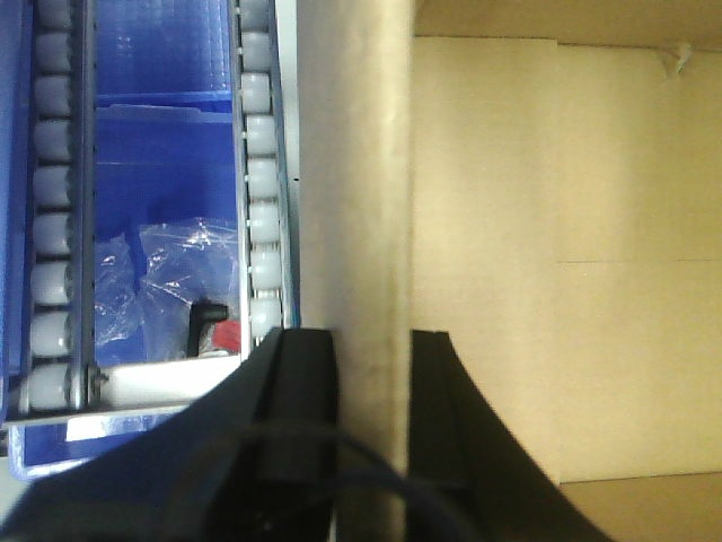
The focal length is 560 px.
The box @ [485, 226] appears at a camera distance of 32 cm.
Pixel [675, 230] appears at a camera distance of 35 cm.
Pixel [581, 452] appears at a camera distance of 33 cm.
Pixel [718, 303] appears at a camera distance of 33 cm.
Pixel [411, 498] appears at a camera distance of 7 cm.
Pixel [111, 395] appears at a camera distance of 40 cm.
